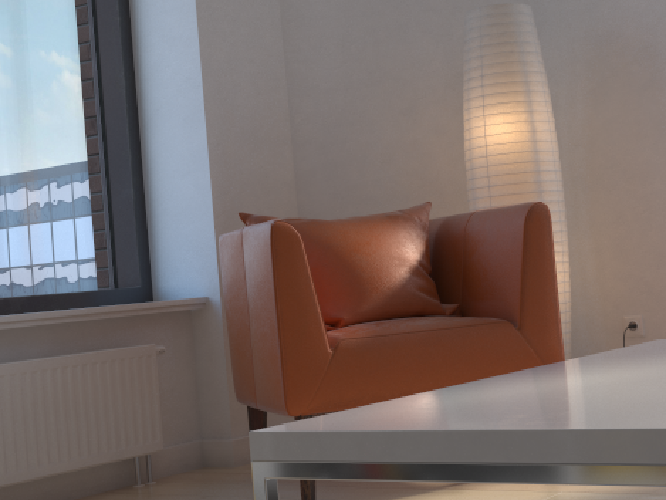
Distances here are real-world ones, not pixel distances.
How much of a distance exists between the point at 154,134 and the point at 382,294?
4.26ft

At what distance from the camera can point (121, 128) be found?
4.71 metres

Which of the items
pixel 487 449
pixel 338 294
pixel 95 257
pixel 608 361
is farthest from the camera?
pixel 95 257

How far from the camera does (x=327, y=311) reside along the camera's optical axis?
3.81 m

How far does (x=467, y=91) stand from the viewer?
4.52m

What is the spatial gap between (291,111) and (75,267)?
3.26ft

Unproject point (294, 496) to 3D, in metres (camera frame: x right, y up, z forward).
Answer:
(-0.11, -0.72, 3.71)

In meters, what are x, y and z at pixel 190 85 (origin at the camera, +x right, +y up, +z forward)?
(-0.50, 0.59, 4.55)

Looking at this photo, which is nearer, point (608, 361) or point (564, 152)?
point (608, 361)

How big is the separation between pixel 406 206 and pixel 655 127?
999 mm

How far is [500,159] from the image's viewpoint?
4.41 meters

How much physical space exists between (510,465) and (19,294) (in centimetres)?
342

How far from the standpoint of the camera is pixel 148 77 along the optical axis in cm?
469

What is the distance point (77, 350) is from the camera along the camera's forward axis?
4.19 m

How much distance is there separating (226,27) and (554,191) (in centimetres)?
134

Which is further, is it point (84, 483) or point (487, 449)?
point (84, 483)

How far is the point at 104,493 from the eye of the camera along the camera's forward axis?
4174mm

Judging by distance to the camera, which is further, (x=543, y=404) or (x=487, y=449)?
(x=543, y=404)

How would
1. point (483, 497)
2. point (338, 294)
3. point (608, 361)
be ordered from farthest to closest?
point (338, 294), point (483, 497), point (608, 361)

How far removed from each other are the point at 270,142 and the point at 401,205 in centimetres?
56

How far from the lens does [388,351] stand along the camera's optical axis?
3.54 metres

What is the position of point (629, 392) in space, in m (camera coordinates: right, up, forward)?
(0.35, -0.17, 1.45)

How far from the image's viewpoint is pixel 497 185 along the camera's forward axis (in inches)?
174
